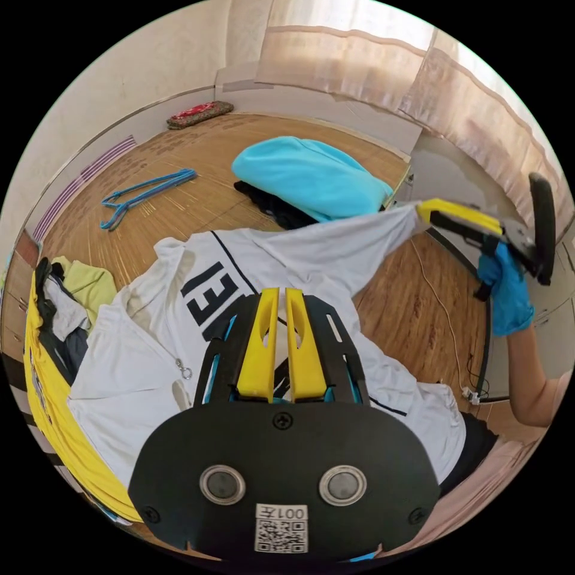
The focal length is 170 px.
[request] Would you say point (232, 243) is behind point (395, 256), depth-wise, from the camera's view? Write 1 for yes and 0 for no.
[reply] 0
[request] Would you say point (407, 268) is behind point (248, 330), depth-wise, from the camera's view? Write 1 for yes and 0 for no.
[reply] 1
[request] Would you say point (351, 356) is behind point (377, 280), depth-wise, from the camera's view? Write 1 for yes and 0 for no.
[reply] 0
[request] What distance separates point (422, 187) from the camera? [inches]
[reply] 35.7 inches
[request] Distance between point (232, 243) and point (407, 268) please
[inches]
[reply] 46.7 inches
